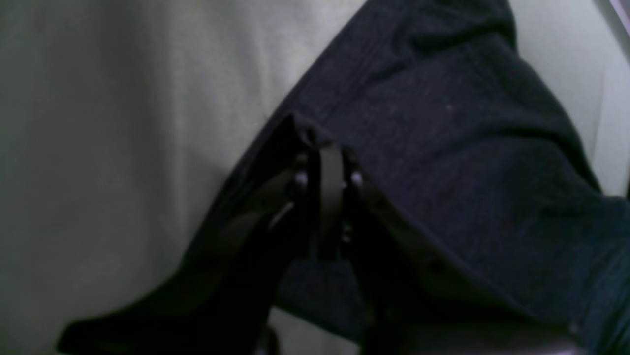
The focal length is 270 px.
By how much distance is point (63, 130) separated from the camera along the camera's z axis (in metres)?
0.14

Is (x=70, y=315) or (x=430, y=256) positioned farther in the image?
(x=70, y=315)

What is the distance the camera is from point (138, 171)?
5.77 inches

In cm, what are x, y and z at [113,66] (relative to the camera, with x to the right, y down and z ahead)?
(-11.3, -6.2, 14.5)

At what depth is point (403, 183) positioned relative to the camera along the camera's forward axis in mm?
198

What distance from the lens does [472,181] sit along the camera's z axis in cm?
22.0

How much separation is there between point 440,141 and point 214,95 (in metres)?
0.17

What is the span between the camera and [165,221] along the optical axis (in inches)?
5.90

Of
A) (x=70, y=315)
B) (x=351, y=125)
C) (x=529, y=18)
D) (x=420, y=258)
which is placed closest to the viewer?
(x=420, y=258)

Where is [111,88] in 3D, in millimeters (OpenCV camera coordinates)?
(-113, -50, 144)

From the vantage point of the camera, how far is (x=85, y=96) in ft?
0.46

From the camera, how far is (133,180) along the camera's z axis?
14.6cm

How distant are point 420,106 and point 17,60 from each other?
0.24m

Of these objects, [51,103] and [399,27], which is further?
[399,27]

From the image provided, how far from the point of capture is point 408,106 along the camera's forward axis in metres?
0.21

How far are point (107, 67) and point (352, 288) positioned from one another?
200 mm

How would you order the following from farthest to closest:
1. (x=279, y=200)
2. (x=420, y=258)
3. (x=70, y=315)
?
(x=70, y=315), (x=279, y=200), (x=420, y=258)

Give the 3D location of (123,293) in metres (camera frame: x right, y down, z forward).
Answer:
(-0.105, 0.060, 0.141)

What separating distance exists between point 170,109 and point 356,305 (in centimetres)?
17.4

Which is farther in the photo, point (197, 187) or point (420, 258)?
point (197, 187)

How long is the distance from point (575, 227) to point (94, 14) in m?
0.43

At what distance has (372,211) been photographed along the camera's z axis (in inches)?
3.20

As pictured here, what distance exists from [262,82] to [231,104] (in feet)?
0.08
